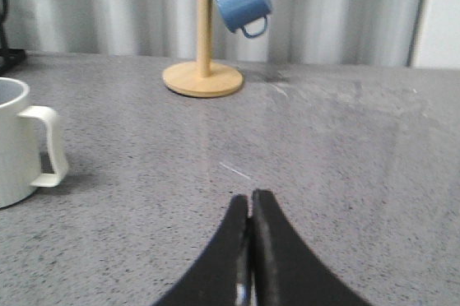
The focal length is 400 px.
Going 300mm along the direction the fingers point: short of the cup near (16, 174) still? no
side-to-side offset of the cup near (16, 174) from fingertips
Use a full sentence. The off-center distance of the cup near (16, 174) from the gripper centerline is 198mm to the left.
